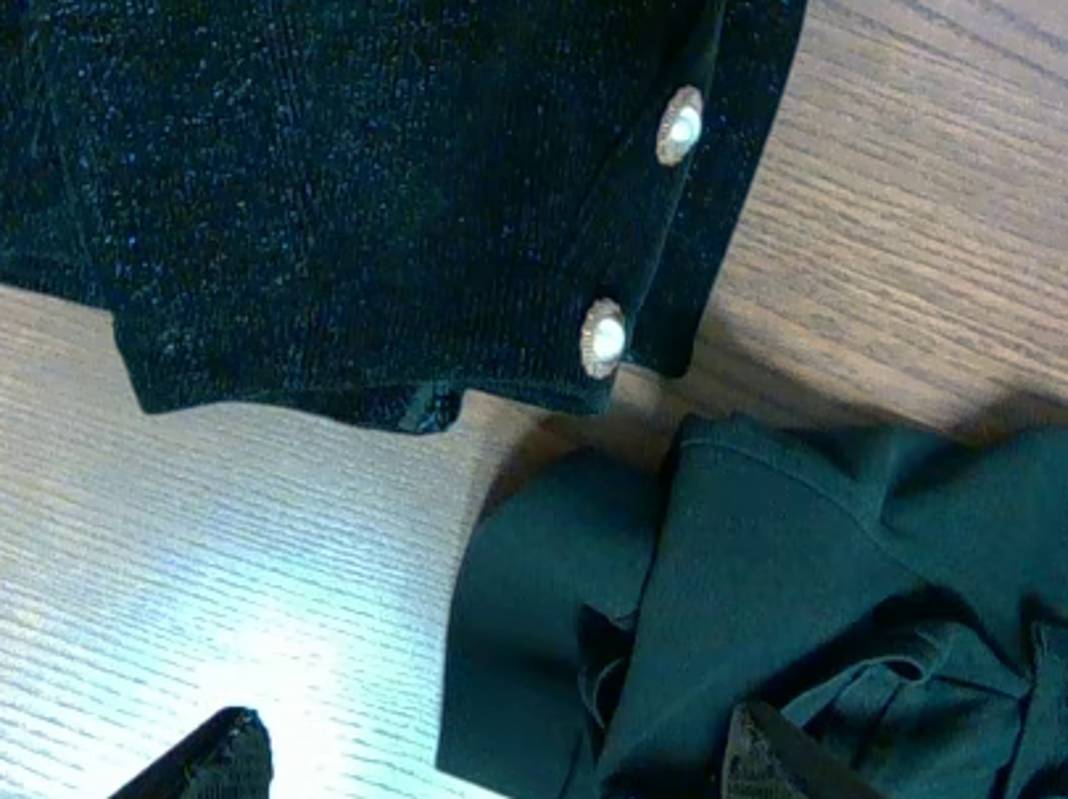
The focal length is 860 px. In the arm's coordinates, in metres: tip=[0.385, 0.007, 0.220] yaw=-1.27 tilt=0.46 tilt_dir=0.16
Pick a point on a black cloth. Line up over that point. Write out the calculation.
Black cloth: at (304, 162)
Spot straight below the gripper: (433, 531)
Gap right in the image ~ -0.044 m
Gap up in the image ~ 0.122 m
Image right, in the arm's axes = (cos(yaw), sin(yaw)) = (cos(-1.27), sin(-1.27)) = (0.296, -0.955)
Image up, in the arm's axes = (-sin(yaw), cos(yaw)) = (0.955, 0.296)
Move = gap right * image right + gap up * image up = -0.044 * (0.296, -0.955) + 0.122 * (0.955, 0.296) = (0.103, 0.078) m
Goal = tip + move = (0.385, 0.007) + (0.103, 0.078) = (0.488, 0.085) m
Length of the move = sqrt(0.103**2 + 0.078**2) = 0.129 m
Lined up before the move (within 0.02 m)? 0.129 >= 0.02, so no
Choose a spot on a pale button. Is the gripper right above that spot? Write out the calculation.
Pale button: at (605, 336)
Spot straight below the gripper: (433, 531)
Gap right in the image ~ 0.049 m
Gap up in the image ~ 0.066 m
Image right, in the arm's axes = (cos(yaw), sin(yaw)) = (cos(-1.27), sin(-1.27)) = (0.296, -0.955)
Image up, in the arm's axes = (-sin(yaw), cos(yaw)) = (0.955, 0.296)
Move = gap right * image right + gap up * image up = 0.049 * (0.296, -0.955) + 0.066 * (0.955, 0.296) = (0.078, -0.027) m
Goal = tip + move = (0.385, 0.007) + (0.078, -0.027) = (0.463, -0.020) m
Length of the move = sqrt(0.078**2 + (-0.027)**2) = 0.083 m
Lined up (within 0.02 m)? 0.083 >= 0.02, so no
